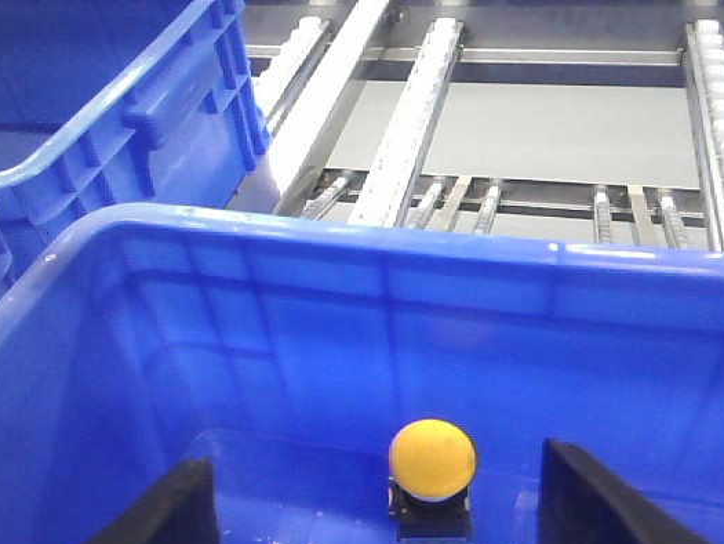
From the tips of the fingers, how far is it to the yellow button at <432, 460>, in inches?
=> 7.0 inches
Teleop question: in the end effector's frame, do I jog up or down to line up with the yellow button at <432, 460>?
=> down
